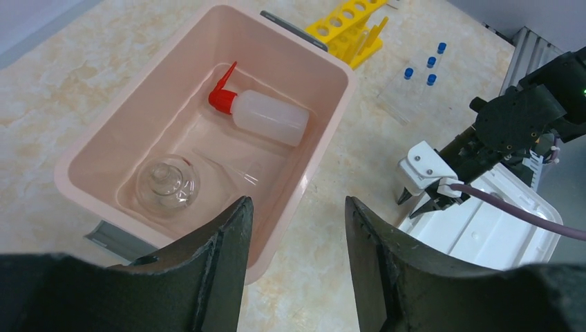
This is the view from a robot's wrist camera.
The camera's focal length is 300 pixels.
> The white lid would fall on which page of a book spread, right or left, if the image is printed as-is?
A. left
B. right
B
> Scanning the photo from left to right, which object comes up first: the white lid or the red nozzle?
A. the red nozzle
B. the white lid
A
